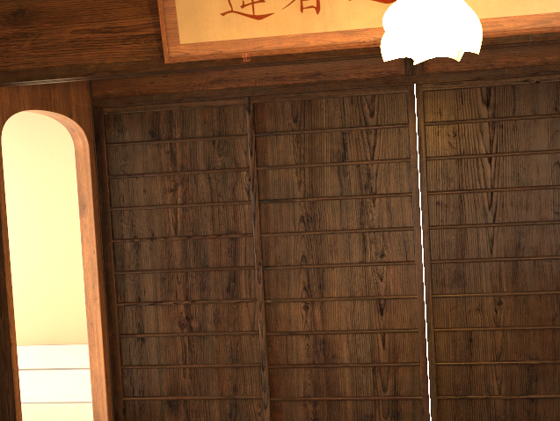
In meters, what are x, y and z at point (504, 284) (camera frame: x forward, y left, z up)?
(4.26, -1.24, -0.41)

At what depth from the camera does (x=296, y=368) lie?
4516 millimetres

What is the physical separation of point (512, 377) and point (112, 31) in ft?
9.09

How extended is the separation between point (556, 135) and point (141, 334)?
8.75 feet

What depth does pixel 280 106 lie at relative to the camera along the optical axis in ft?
14.6

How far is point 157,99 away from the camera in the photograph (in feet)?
15.0

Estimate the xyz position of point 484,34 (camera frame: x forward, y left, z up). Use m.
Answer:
(3.06, -0.81, 0.70)

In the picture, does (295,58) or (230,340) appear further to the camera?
(230,340)

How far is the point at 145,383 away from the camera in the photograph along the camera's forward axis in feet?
15.6

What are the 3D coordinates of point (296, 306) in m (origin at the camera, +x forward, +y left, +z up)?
(4.50, -0.10, -0.56)

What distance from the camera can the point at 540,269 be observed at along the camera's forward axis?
4.21 meters

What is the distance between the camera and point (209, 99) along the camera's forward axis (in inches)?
180

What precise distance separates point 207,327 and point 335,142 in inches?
52.5

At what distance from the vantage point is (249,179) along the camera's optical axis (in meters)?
4.57

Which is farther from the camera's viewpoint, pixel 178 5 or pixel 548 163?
pixel 548 163

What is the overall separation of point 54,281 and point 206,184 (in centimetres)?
390

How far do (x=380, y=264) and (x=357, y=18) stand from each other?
5.41 ft

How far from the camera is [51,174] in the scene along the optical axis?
25.9 ft

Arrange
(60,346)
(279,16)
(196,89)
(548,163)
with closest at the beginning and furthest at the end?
(279,16), (548,163), (196,89), (60,346)

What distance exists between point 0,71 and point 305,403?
2430 millimetres

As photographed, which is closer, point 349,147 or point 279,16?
point 279,16

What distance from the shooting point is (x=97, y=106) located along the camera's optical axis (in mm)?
4659

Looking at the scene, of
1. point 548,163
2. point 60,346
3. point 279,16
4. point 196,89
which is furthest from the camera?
point 60,346
